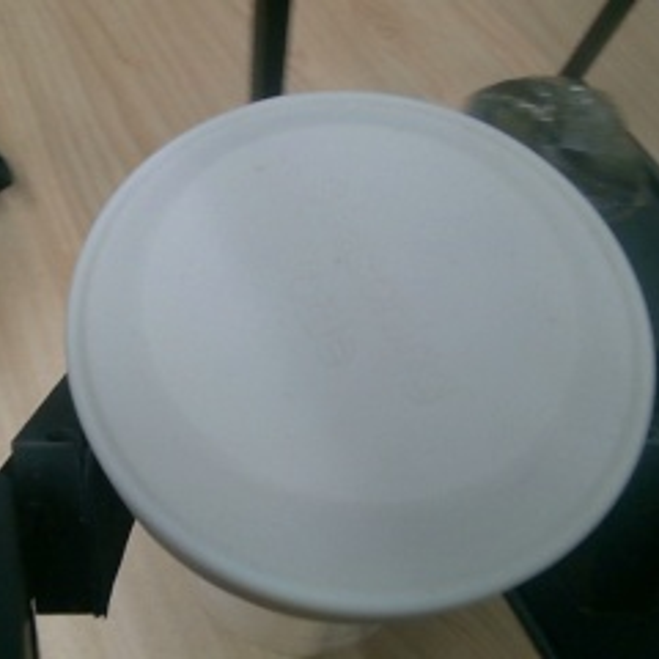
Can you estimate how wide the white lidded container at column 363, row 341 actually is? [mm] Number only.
72
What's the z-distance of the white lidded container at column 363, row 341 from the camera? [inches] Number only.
3.0
